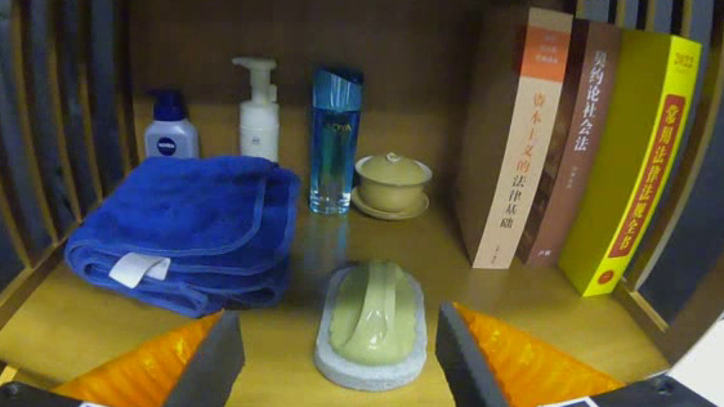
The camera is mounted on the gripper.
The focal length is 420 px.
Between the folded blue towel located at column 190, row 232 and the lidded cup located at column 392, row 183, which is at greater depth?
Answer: The lidded cup
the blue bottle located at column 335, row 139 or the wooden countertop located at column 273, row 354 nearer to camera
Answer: The wooden countertop
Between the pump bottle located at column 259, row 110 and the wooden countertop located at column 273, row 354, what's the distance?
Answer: 29.0 cm
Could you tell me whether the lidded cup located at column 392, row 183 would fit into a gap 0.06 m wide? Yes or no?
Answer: No
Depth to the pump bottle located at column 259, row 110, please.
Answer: 45.3 cm
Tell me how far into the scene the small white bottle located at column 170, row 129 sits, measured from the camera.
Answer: 45.5 cm
